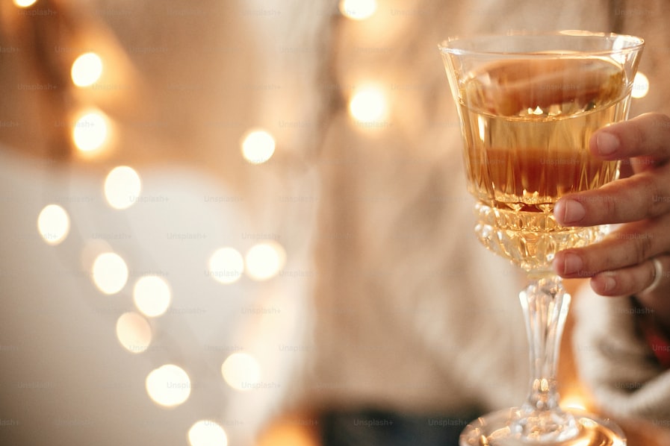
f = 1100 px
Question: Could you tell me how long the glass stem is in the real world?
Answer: I make the glass stem about 2.2 in.

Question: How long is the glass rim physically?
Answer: My estimate is 3.2 in.

